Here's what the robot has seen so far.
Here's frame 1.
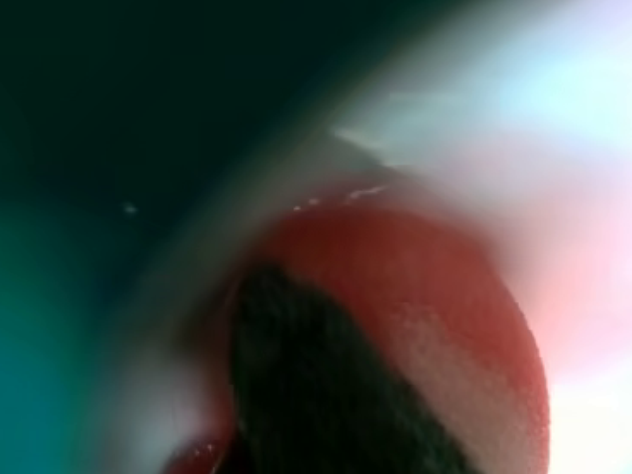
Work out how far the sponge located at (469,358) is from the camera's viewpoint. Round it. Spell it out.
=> Nine centimetres.
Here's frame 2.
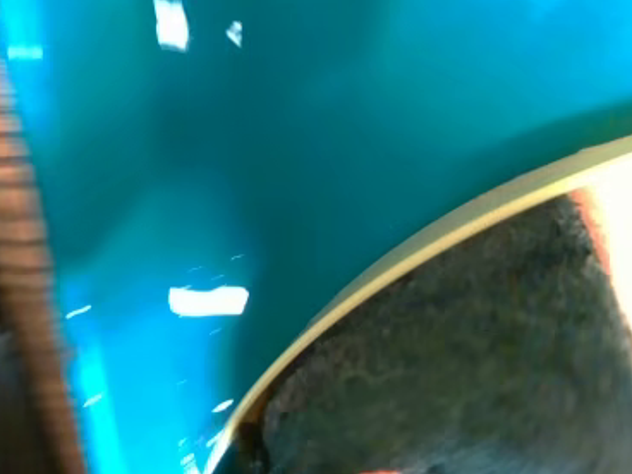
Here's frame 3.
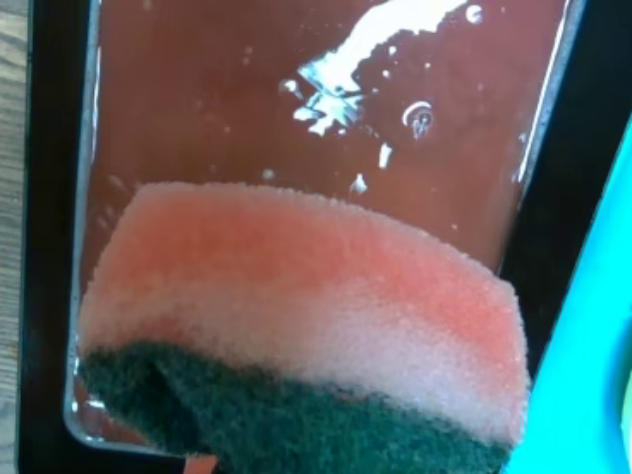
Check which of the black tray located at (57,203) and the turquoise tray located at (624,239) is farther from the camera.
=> The turquoise tray.
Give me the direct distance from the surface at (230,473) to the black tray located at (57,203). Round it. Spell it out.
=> Seventeen centimetres.
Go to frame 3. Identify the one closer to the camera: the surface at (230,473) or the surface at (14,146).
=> The surface at (230,473).
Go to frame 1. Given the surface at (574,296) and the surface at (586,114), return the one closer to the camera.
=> The surface at (586,114).
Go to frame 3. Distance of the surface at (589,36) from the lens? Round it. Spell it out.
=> Twenty-one centimetres.
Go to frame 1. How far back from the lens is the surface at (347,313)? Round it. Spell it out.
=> Eight centimetres.
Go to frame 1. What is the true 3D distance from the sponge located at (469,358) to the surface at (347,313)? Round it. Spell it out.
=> Two centimetres.
